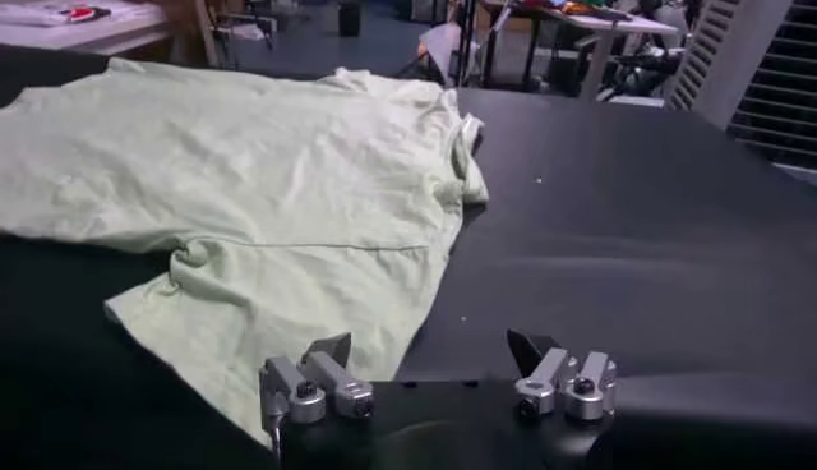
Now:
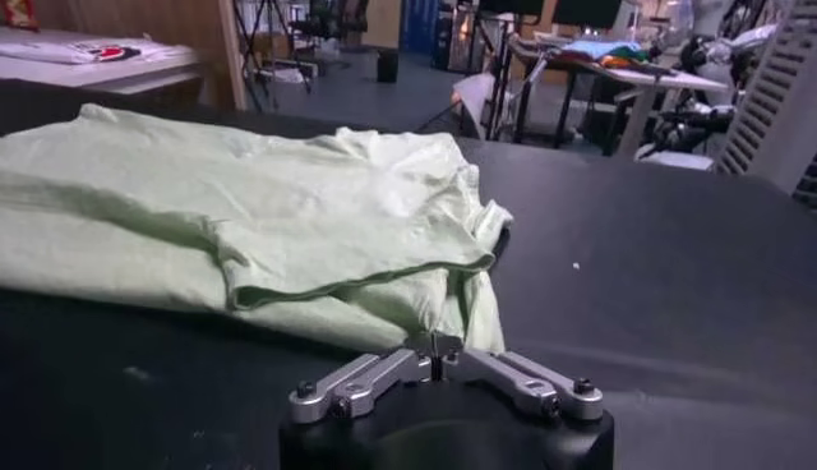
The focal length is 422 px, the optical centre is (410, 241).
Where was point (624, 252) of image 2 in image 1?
[577, 169]
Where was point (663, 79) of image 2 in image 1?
[619, 24]
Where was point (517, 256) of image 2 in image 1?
[493, 175]
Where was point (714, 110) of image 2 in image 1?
[666, 53]
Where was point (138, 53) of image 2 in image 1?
[108, 12]
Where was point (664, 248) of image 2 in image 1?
[608, 165]
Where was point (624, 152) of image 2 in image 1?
[585, 96]
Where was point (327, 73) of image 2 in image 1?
[287, 28]
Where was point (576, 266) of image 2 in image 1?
[539, 181]
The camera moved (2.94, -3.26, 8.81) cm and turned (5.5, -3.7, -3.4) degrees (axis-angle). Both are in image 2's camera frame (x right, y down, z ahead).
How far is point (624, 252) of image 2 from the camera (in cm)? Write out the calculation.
In image 1: (577, 169)
Lens distortion: small
Corrected for the turn = (577, 169) rotated by (-5.5, 3.7, 3.4) degrees = (610, 220)
Shift in y = 220 − 252 = -32 px
Pixels from centre = 220 − 241 = -21 px
Depth = (focal length × move down − pixels from centre × move ahead) ÷ shift = (422 × (-3.26) − (-21) × 8.81) ÷ (-32) = (-1375.72 − (-185.01)) ÷ (-32) = -1190.71 ÷ (-32) = 37.2 cm
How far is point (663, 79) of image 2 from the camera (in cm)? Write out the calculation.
In image 1: (619, 24)
Lens distortion: small
Corrected for the turn = (619, 24) rotated by (-5.5, 3.7, 3.4) degrees = (656, 80)
Shift in x = 656 − 663 = -7 px, too small to triangulate
Depth by eye ≈ 131.6 cm
